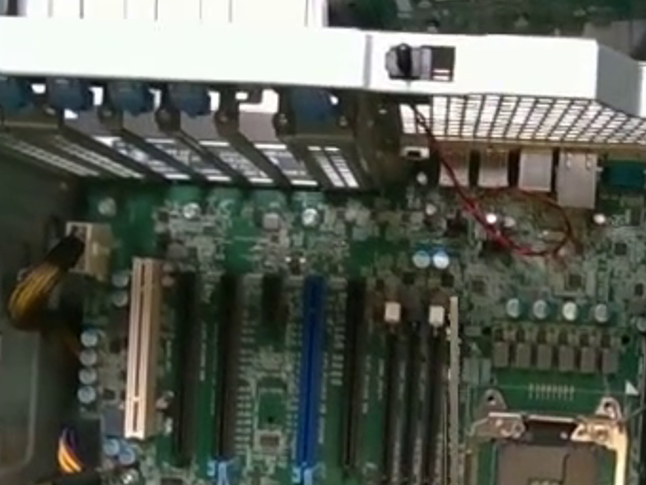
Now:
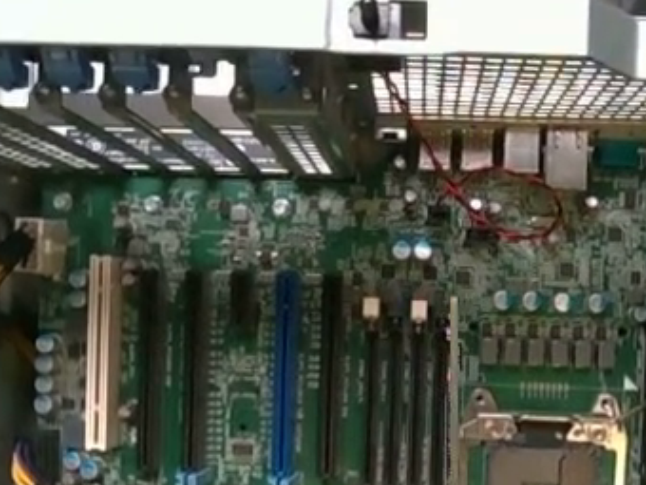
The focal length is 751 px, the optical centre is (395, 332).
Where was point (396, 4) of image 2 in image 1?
[427, 49]
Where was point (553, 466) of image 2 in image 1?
[558, 463]
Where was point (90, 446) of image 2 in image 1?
[129, 434]
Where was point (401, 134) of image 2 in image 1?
[424, 152]
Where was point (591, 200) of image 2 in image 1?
[599, 217]
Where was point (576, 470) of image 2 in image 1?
[579, 468]
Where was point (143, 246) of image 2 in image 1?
[181, 250]
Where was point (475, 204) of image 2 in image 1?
[491, 218]
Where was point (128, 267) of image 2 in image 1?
[167, 269]
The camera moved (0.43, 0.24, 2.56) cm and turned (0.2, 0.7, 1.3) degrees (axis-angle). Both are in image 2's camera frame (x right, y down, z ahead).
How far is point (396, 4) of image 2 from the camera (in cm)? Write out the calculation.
Same point in image 1: (427, 49)
Lens distortion: small
Without the rotation = (427, 49) rotated by (-0.2, -0.7, -1.3) degrees = (411, 52)
Parallax in y = 52 − 4 = 48 px
Pixels from centre = 52 − 332 = -280 px
Depth = (focal length × move down − pixels from centre × move ahead) ÷ parallax = (751 × 0.24 − (-280) × 2.56) ÷ 48 = (180.24 − (-716.8)) ÷ 48 = 897.04 ÷ 48 = 18.7 cm
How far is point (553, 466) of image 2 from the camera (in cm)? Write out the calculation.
Same point in image 1: (558, 463)
Lens distortion: small
Without the rotation = (558, 463) rotated by (-0.2, -0.7, -1.3) degrees = (551, 462)
Parallax in y = 462 − 466 = -4 px, too small to triangulate
Depth ≈ 33.6 cm
